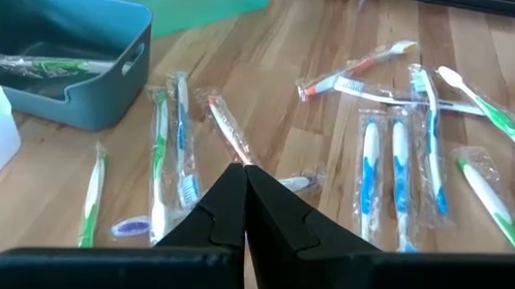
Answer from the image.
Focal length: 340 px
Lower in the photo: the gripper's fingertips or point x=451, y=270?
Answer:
point x=451, y=270
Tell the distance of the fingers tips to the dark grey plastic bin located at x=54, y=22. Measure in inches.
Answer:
16.2
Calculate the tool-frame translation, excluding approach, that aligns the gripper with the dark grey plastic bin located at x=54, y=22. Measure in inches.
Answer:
left: 8.4; up: 1.4
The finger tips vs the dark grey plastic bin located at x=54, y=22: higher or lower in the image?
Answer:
lower
